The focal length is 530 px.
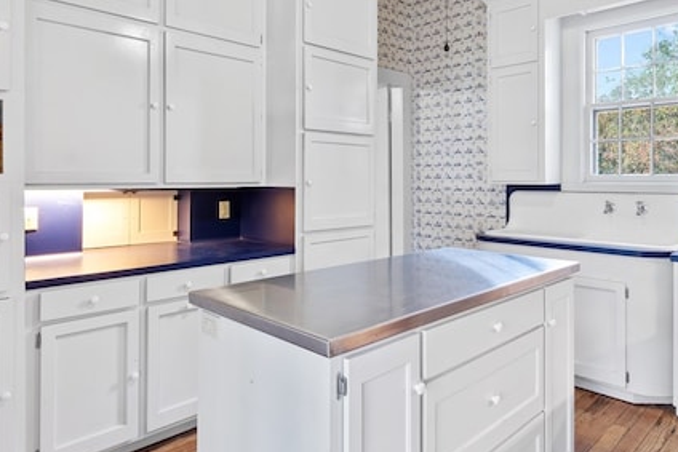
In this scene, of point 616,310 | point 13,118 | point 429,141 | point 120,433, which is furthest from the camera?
point 429,141

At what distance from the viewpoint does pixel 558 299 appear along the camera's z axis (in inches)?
79.7

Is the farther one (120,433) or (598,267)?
(598,267)

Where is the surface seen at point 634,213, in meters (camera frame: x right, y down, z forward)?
(1.86, -0.08, 3.22)

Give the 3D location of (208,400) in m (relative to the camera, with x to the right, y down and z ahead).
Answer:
(-0.39, 0.52, 1.65)

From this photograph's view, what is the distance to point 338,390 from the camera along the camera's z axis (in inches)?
49.2

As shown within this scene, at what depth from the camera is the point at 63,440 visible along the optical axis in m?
2.27

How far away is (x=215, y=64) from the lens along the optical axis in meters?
2.86

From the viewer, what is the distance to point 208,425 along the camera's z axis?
65.3 inches

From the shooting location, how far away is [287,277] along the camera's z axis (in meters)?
1.86

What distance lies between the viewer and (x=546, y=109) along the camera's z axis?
3.41 metres

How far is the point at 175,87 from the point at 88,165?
1.93 feet

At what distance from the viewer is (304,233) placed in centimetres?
305

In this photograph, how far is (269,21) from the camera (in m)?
3.04

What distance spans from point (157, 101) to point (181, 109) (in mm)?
137

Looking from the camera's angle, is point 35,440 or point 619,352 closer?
point 35,440

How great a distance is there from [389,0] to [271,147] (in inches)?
80.9

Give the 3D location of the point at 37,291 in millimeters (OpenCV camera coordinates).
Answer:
(-1180, 251, 2152)

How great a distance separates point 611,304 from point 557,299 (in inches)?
45.4

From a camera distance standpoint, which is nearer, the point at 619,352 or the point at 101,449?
the point at 101,449

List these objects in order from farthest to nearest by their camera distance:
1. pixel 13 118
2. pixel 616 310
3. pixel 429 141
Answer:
pixel 429 141, pixel 616 310, pixel 13 118

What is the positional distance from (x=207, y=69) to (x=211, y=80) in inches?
2.5

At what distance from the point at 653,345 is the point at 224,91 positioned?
272 cm
